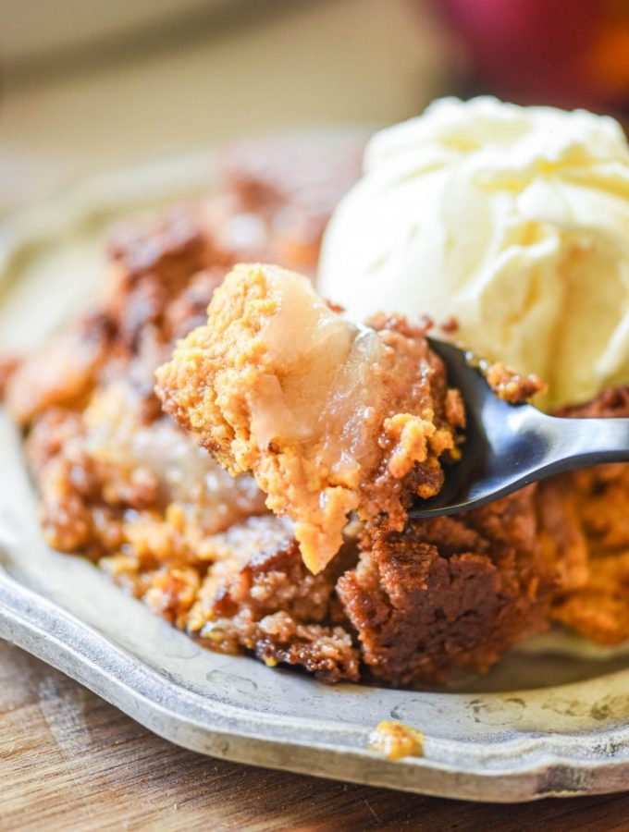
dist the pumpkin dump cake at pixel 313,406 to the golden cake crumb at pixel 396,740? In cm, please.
~5.6 cm

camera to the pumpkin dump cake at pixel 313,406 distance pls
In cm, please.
Its depth is about 22.8 cm.

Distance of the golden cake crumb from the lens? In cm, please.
21.6 cm, roughly.

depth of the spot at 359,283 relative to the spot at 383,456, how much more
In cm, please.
That's about 5.0 cm.

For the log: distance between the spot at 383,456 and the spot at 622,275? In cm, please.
I get 6.9 cm.

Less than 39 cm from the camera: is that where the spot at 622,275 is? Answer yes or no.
Yes.

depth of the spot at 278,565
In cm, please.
24.8 cm.

